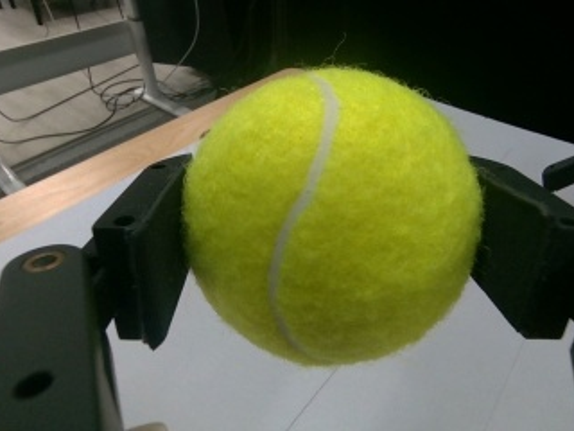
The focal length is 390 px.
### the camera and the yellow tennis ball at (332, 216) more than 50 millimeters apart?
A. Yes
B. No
A. Yes

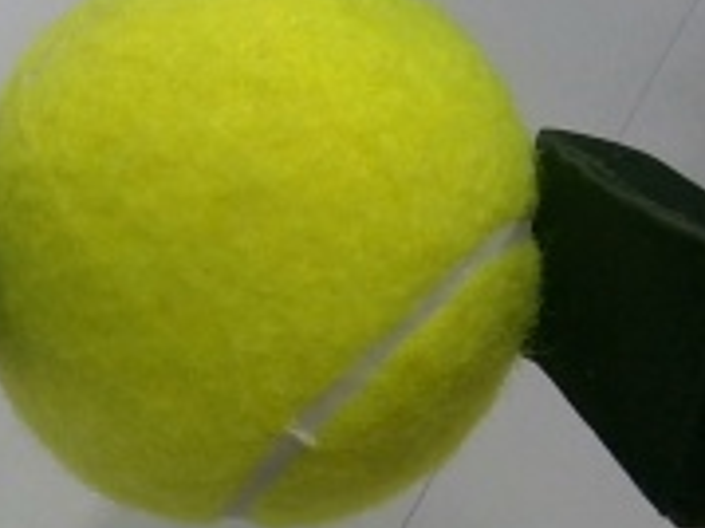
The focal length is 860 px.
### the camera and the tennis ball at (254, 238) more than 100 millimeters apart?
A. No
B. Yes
A. No

